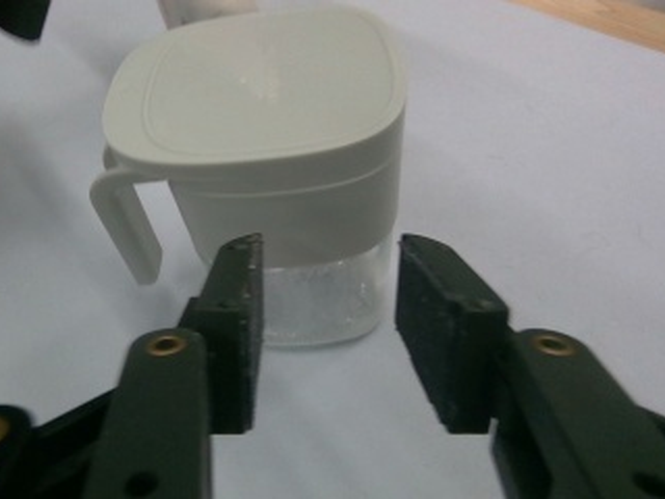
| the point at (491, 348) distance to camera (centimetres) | 7.6 |
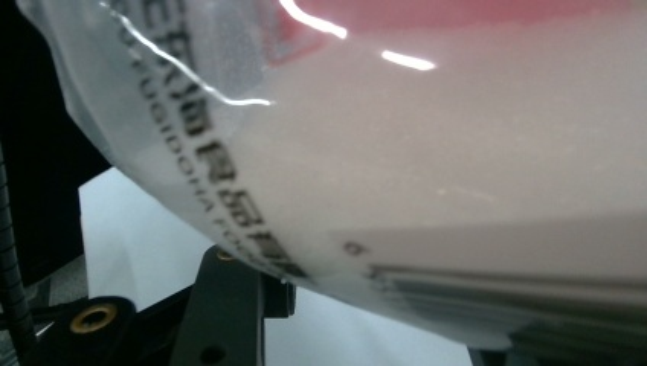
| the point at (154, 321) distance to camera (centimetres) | 7.0 |
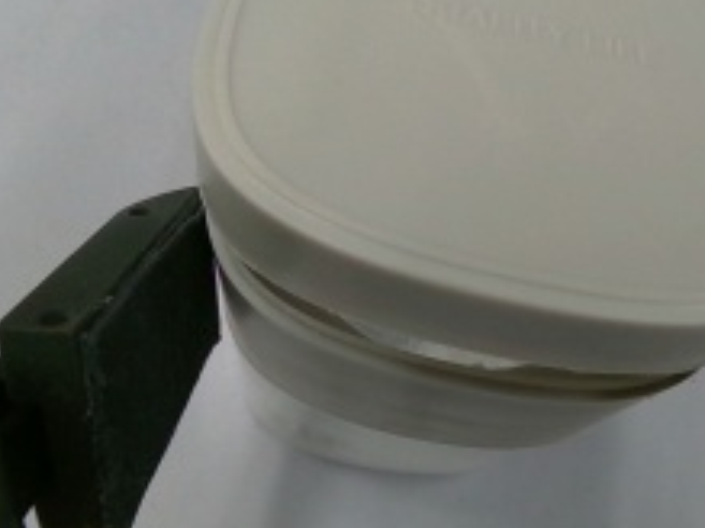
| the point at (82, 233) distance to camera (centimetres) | 19.6 |
